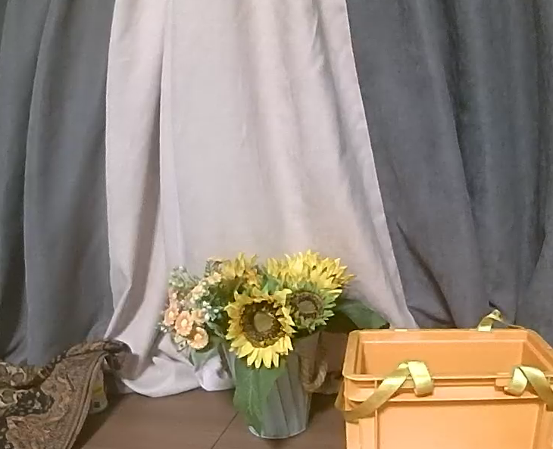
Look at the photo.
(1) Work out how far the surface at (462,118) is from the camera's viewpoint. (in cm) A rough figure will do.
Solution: 68 cm.
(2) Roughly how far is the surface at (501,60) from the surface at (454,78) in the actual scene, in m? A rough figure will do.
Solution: 0.09 m.
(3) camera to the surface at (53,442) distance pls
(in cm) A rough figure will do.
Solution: 63 cm.
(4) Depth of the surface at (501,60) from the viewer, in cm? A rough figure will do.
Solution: 65 cm.
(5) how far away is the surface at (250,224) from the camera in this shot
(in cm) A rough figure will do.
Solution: 76 cm.
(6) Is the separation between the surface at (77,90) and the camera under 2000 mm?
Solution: Yep.
